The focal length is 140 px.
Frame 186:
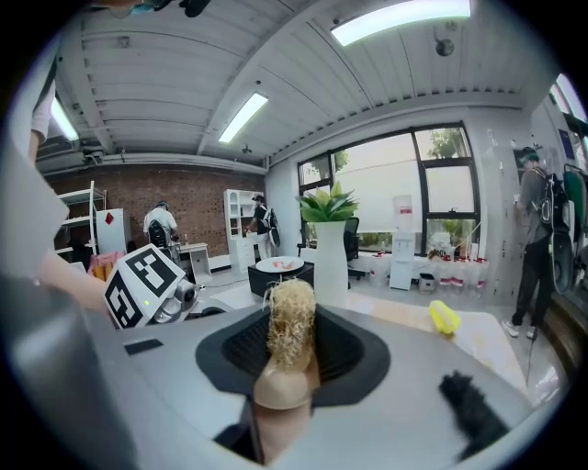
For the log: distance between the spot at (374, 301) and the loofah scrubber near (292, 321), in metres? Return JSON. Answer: {"value_m": 0.38}
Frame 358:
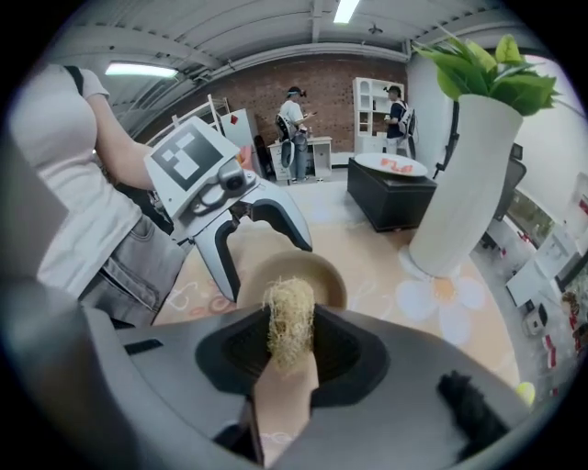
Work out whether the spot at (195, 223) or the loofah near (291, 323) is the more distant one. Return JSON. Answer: {"value": "spot at (195, 223)"}
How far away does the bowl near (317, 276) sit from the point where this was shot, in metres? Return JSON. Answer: {"value_m": 0.16}
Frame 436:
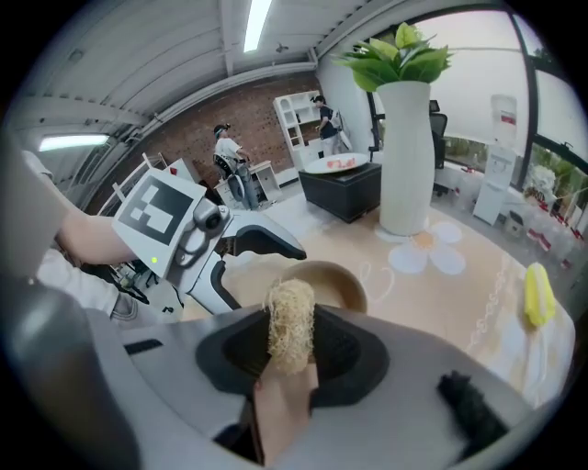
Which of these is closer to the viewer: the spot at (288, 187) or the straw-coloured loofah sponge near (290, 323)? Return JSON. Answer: {"value": "straw-coloured loofah sponge near (290, 323)"}
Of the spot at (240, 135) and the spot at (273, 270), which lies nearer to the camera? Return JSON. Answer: {"value": "spot at (273, 270)"}
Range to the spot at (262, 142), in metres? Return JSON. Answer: {"value_m": 2.74}
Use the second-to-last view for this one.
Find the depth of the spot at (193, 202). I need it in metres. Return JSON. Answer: {"value_m": 0.13}
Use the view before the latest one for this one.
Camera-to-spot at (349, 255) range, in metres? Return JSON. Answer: {"value_m": 0.22}
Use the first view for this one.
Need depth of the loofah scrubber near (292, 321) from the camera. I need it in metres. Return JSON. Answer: {"value_m": 0.08}
